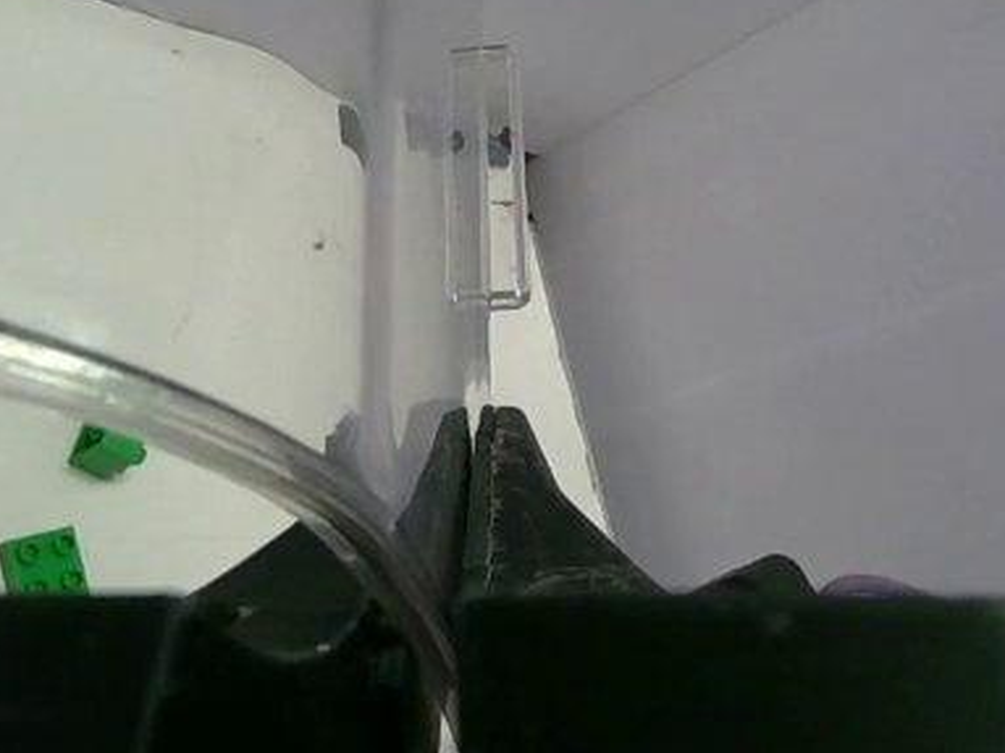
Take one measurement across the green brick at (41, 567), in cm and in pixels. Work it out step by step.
Real span ≈ 3.2 cm
Edges: (4, 575), (81, 559)
Span in pixels = √((81 - 4)² + (575 - 559)²) = 79 px
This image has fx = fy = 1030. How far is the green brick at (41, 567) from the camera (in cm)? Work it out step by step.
Distance = focal length · real span / span in pixels = 1030 · 3.2 / 79 = 41.7 cm
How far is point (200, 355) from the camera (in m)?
0.53
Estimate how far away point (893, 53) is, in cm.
72.7
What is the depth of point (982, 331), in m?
0.67
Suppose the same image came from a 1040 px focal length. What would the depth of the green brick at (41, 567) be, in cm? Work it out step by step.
Distance = focal length · real span / span in pixels = 1040 · 3.2 / 79 = 42.1 cm
